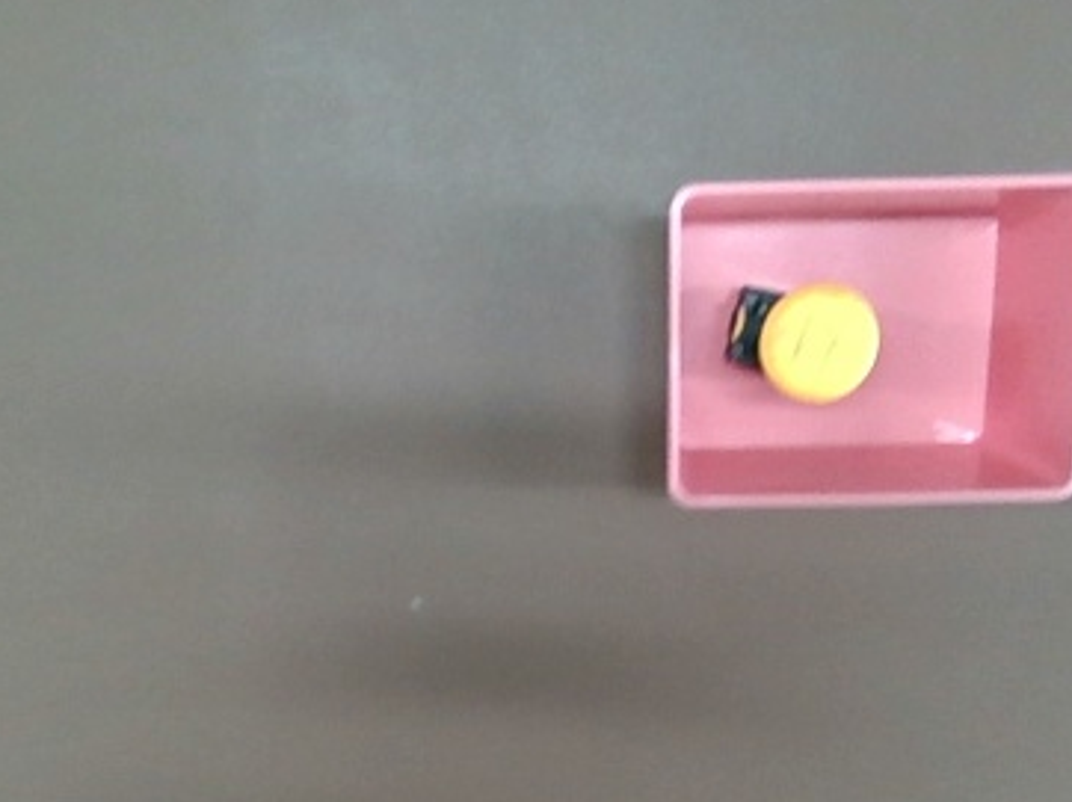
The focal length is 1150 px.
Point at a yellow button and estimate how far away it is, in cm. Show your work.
Pixel: (821, 327)
Endpoints: (759, 344), (878, 344)
Size in the image = 878 - 759 = 119 px
True size ≈ 3.8 cm
Distance = focal length × true size / size in the image = 1150 × 3.8 / 119 = 36.7 cm
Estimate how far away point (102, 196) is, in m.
0.45
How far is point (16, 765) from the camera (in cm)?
50.9
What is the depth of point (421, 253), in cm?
45.1
